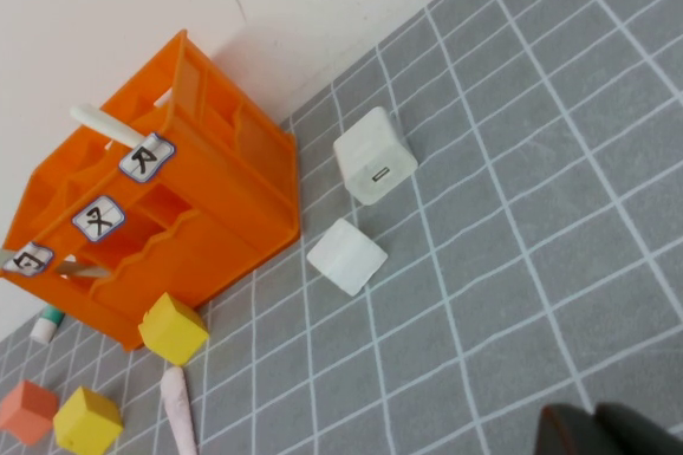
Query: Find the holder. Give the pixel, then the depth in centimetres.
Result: (221, 201), 51.0 cm
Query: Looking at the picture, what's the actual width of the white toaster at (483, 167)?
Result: I don't see a white toaster.
